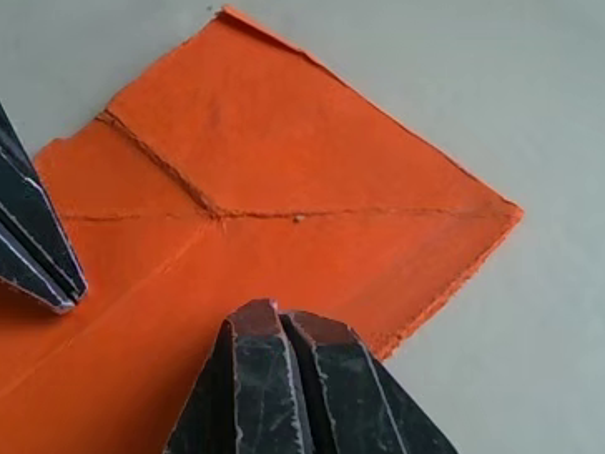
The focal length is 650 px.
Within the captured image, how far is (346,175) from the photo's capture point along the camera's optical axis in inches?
4.91

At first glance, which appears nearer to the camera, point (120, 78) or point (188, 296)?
point (188, 296)

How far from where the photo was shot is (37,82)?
0.457 feet

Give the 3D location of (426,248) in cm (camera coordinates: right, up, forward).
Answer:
(2.1, -0.4, 11.6)

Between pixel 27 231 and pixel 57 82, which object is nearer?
pixel 27 231

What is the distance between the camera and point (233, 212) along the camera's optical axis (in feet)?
0.394

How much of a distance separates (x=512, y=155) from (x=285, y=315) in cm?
6.0

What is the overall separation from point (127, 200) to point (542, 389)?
7.9 cm

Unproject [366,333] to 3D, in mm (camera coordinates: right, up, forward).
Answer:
(10, -17, 106)

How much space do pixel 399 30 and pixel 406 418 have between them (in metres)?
0.099

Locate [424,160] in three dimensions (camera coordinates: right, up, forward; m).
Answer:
(0.023, 0.013, 0.128)

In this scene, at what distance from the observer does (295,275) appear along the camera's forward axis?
11.4 cm

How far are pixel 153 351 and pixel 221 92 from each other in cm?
5.8

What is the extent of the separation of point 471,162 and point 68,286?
78mm

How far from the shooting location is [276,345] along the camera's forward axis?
0.078 meters

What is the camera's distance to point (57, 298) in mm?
104

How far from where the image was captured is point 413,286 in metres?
0.112

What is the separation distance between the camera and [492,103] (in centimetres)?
13.5

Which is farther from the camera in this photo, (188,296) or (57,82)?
(57,82)

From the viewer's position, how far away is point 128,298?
11.0 cm

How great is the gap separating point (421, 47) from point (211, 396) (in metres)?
0.098
